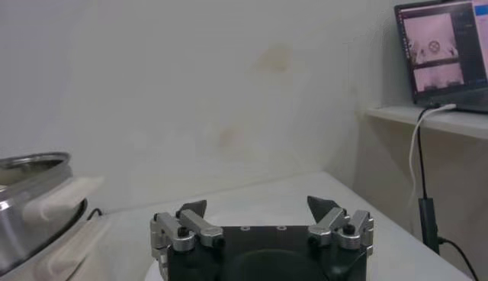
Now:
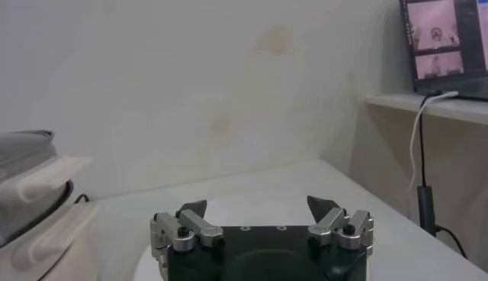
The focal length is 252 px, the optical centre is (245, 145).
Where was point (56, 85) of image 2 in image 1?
[72, 107]
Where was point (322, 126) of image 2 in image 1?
[324, 139]
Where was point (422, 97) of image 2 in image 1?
[421, 110]
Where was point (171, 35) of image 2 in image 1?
[177, 58]
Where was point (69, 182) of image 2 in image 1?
[83, 201]
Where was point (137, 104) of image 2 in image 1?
[146, 122]
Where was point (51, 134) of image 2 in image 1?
[68, 156]
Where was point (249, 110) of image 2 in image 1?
[252, 125]
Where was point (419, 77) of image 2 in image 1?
[419, 90]
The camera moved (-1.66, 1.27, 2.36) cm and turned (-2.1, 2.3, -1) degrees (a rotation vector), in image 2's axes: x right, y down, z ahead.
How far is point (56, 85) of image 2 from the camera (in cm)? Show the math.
In image 1: (72, 107)
Lens distortion: small
Without the rotation = (72, 107) rotated by (2.1, -2.3, 1) degrees = (56, 93)
Parallax in y = 93 - 85 = 8 px, too small to triangulate
Depth by eye ~ 53.7 cm
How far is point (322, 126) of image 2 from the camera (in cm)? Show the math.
In image 1: (324, 139)
Lens distortion: small
Without the rotation = (324, 139) rotated by (2.1, -2.3, 1) degrees = (313, 131)
Parallax in x = 313 - 322 = -9 px, too small to triangulate
Depth by eye ~ 69.4 cm
